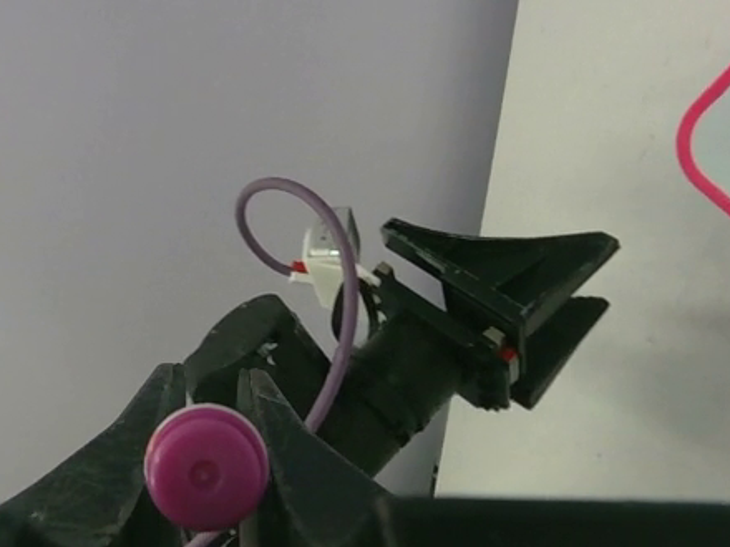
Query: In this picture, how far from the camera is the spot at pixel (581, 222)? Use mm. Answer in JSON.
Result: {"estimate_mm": 644}
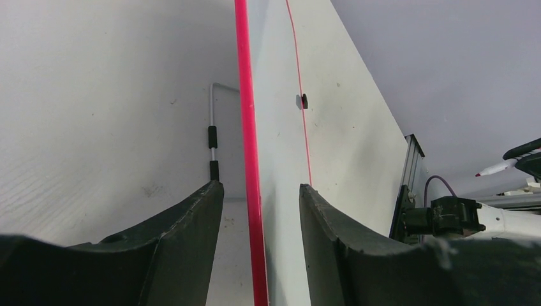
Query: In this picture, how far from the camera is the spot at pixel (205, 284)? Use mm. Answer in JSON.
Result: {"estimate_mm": 114}
